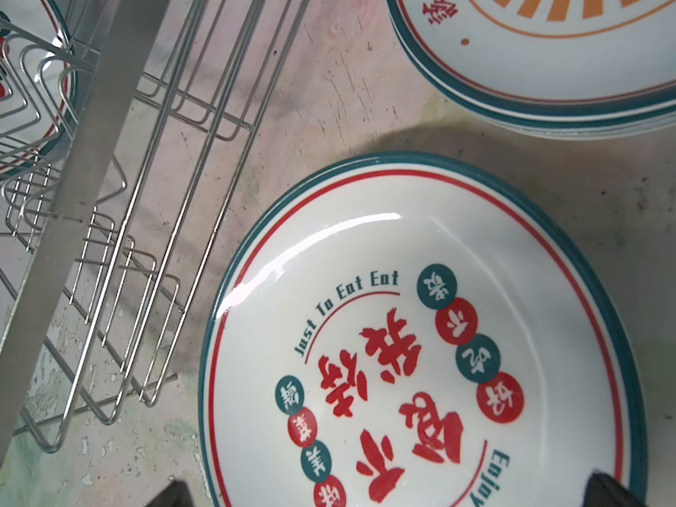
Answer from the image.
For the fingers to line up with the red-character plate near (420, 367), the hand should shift 18 mm to the right.
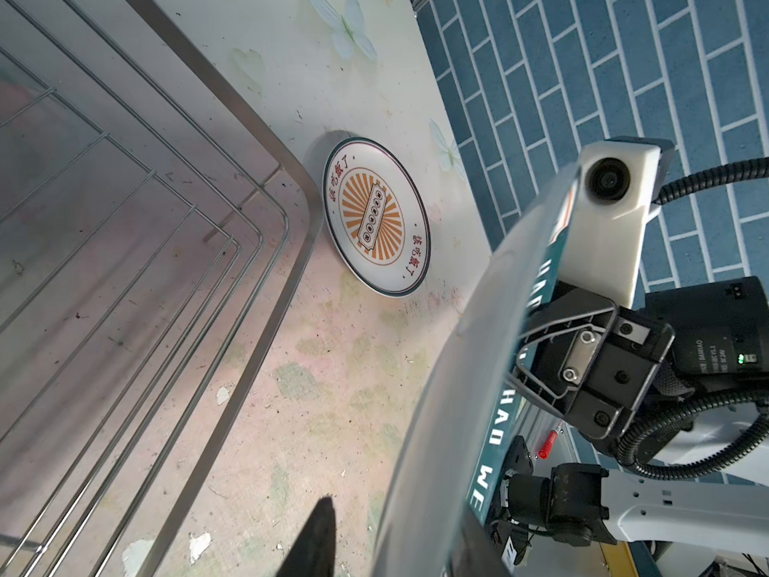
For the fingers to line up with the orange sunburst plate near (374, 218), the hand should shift 12 mm to the left.
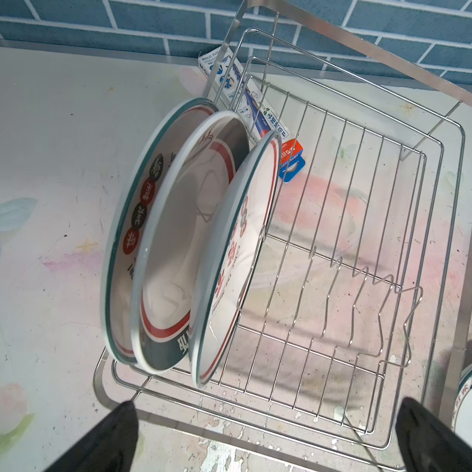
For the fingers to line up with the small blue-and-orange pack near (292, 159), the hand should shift 43 mm to the right.
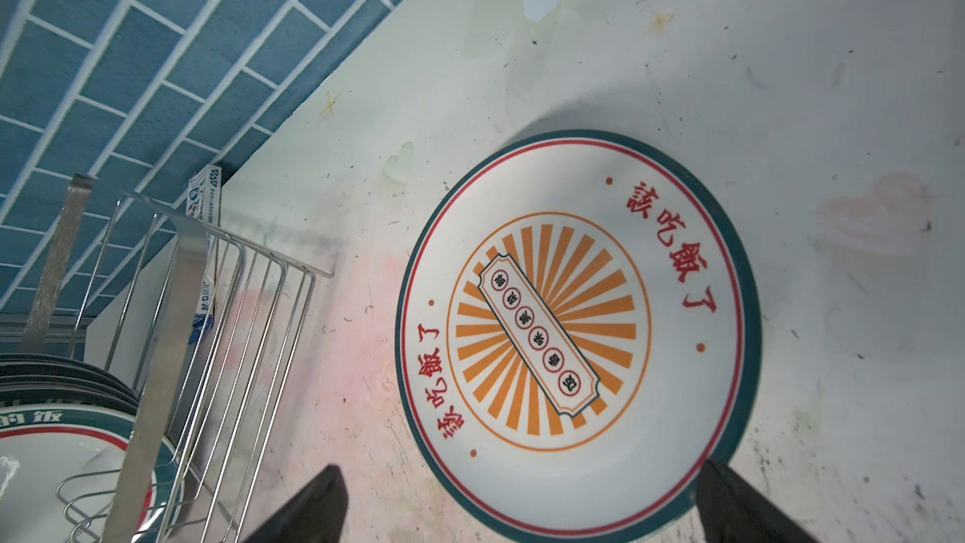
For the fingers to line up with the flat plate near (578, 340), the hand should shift 31 mm to the right.
